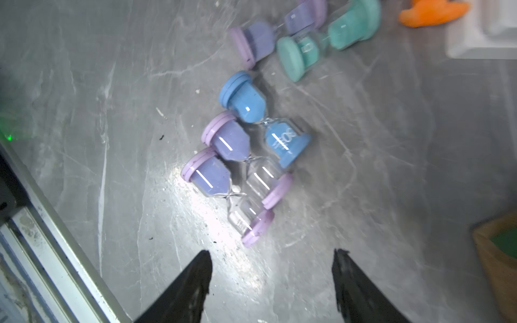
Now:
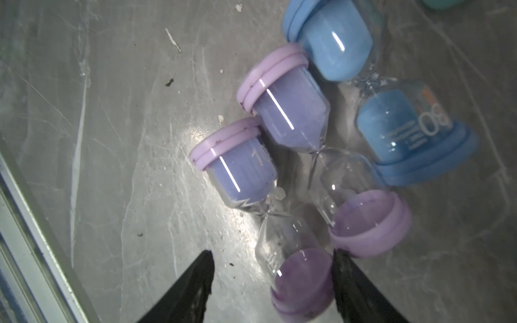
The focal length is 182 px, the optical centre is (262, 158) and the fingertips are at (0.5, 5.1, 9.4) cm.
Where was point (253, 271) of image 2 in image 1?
[229, 242]
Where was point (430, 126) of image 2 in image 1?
[287, 138]
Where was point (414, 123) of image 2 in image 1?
[281, 138]
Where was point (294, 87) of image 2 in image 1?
[230, 130]
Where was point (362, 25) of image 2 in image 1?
[257, 96]
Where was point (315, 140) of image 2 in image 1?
[245, 154]
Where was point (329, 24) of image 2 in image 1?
[244, 97]
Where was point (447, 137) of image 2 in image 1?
[294, 141]
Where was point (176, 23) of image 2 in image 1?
[162, 103]
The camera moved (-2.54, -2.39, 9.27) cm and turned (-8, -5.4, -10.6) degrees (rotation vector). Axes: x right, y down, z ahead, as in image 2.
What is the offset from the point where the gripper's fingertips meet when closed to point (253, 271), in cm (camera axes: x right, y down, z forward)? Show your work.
Same point in image 1: (229, 242)
Lens distortion: small
Corrected for the turn = (229, 242) rotated by (8, 5.4, 10.6) degrees = (236, 207)
Disparity in y = 207 − 271 = -64 px
Pixels from centre = 207 − 158 = 49 px
Depth = (focal length × move down − pixels from centre × move ahead) ÷ disparity = (182 × (-2.39) − 49 × 9.27) ÷ (-64) = (-434.98 − 454.23) ÷ (-64) = -889.21 ÷ (-64) = 13.9 cm
Right of the camera ≈ -0.8 cm
Down from the camera ≈ 8.1 cm
Offset = (right, down, depth) − fingertips = (-0.8, 8.1, 13.9) − (0.5, 5.1, 9.4) = (-1.3, 3.0, 4.5) cm
Between the fingers? no
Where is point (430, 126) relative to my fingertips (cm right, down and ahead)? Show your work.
Same point in image 1: (287, 138)
Lens distortion: small
Corrected for the turn = (287, 138) rotated by (8, 5.4, 10.6) degrees = (311, 118)
Disparity in x = 311 − 430 = -119 px
Pixels from centre = 311 − 262 = 49 px
Depth = (focal length × move right − pixels from centre × move ahead) ÷ disparity = (182 × (-2.54) − 49 × 9.27) ÷ (-119) = (-462.28 − 454.23) ÷ (-119) = -916.51 ÷ (-119) = 7.7 cm
Right of the camera = (x − centre x) × depth ÷ focal length = (430 − 262) × 7.7 ÷ 182 = 7.1 cm
Down from the camera = (y − centre y) × depth ÷ focal length = (126 − 158) × 7.7 ÷ 182 = -1.4 cm
Offset = (right, down, depth) − fingertips = (7.1, -1.4, 7.7) − (0.5, 5.1, 9.4) = (6.6, -6.5, -1.7) cm
Between the fingers? no
